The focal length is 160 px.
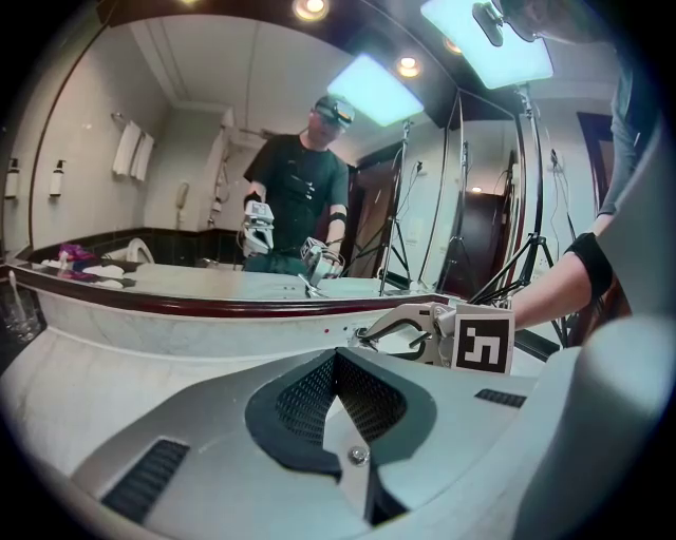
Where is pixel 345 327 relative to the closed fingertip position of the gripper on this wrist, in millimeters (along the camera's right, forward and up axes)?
(19, 272, -96)

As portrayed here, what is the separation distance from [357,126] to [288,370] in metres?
1.940

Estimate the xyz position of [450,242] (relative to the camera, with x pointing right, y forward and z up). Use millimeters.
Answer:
(631, 754, 141)

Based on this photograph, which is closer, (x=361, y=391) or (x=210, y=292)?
(x=361, y=391)

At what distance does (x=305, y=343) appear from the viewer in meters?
0.338

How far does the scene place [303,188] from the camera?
0.773 meters

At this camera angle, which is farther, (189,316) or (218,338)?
(218,338)

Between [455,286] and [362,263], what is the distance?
687mm

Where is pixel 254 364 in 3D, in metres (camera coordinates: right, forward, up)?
(-0.162, 0.271, -0.194)

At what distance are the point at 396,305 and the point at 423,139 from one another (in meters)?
1.205

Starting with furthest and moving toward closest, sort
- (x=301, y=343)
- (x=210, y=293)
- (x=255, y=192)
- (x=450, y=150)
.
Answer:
1. (x=450, y=150)
2. (x=255, y=192)
3. (x=210, y=293)
4. (x=301, y=343)

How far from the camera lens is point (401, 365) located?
0.242ft

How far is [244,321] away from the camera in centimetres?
25.9

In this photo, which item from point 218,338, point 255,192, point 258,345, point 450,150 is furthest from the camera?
point 450,150

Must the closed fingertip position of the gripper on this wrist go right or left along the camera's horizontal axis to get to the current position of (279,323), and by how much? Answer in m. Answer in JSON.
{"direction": "left", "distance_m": 0.117}

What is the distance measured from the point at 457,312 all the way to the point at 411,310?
70 millimetres

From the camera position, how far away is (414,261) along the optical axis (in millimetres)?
965

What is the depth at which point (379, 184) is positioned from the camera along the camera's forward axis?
62.42 inches

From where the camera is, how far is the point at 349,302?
36.9cm

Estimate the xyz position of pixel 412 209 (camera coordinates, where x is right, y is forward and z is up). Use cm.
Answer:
(52.5, 98.3, 39.8)

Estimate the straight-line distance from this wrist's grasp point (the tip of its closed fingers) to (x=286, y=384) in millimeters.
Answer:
57

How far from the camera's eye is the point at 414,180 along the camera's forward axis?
0.960m

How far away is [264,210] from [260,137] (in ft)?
5.900

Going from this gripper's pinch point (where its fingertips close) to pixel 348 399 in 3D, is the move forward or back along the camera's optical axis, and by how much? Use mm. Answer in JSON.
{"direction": "back", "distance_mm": 26}

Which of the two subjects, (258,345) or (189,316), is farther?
(258,345)

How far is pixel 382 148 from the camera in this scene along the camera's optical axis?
4.613 feet

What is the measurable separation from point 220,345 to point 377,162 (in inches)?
77.75
